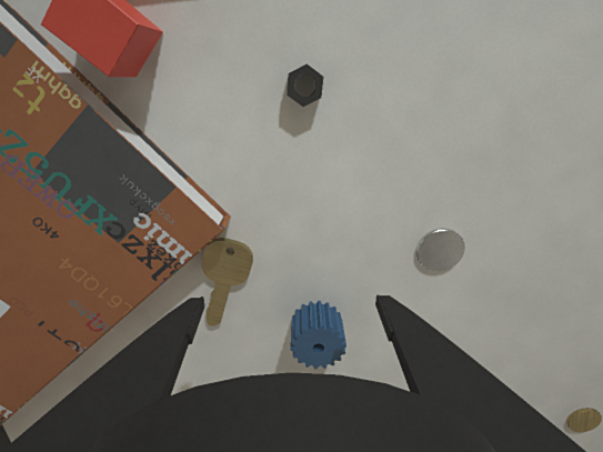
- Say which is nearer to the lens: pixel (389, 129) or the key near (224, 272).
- Going with pixel (389, 129).
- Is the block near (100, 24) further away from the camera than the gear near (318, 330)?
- Nope.
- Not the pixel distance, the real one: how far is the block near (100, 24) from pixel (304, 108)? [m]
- Roughly 0.072 metres in a straight line.
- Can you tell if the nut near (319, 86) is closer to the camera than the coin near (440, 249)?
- Yep.
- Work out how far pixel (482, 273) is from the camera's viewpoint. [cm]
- 16.3 centimetres or so.
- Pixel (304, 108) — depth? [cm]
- 13.1 centimetres or so.
